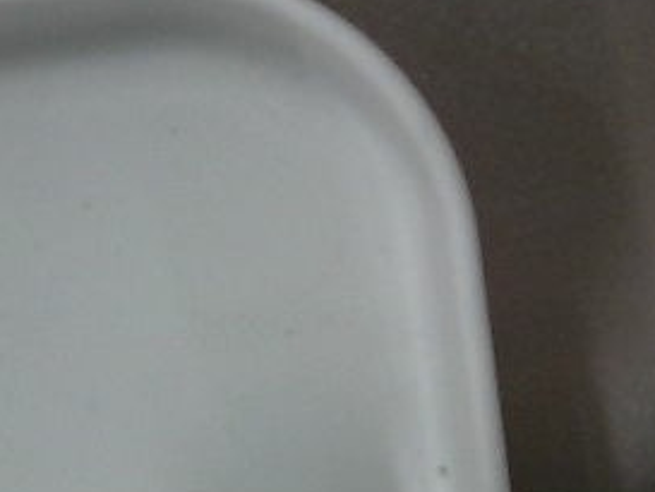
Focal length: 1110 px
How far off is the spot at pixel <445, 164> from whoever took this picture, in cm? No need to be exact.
13 cm
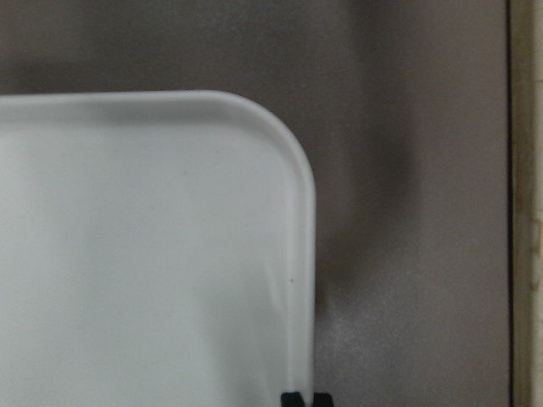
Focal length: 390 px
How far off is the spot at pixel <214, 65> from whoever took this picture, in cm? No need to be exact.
15 cm
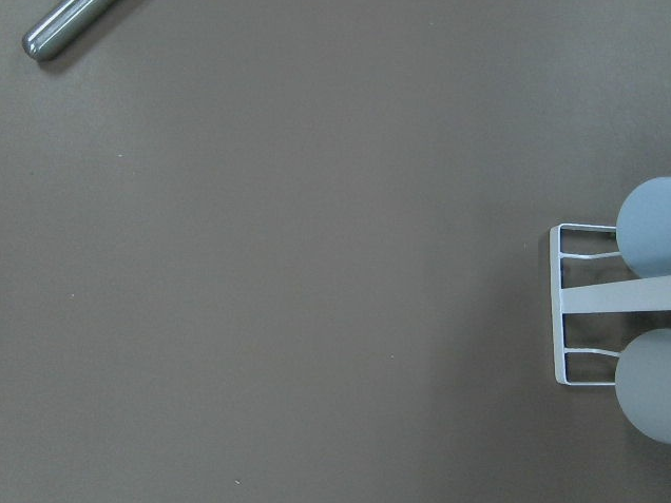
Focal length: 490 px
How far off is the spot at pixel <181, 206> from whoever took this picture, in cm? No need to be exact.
39 cm
